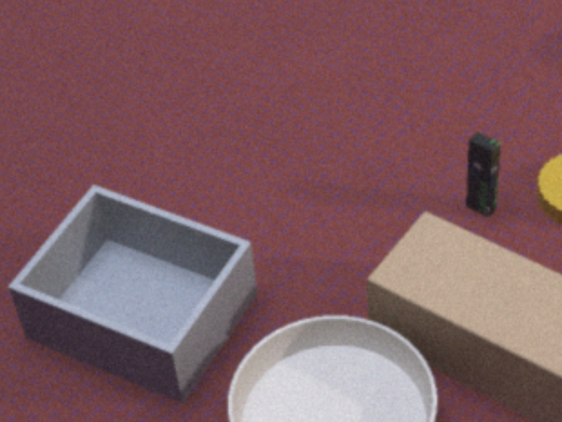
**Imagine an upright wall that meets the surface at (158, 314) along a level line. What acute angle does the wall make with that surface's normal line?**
0°.

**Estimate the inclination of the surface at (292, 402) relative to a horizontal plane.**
0°.

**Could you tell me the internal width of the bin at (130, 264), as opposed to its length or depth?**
8.0 cm.

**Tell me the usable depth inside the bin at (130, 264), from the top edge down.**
4.4 cm.

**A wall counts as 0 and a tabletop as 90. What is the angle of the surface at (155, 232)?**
0°.

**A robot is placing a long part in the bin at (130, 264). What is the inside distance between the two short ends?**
10.2 cm.

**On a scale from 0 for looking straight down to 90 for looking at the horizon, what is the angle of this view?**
42°.

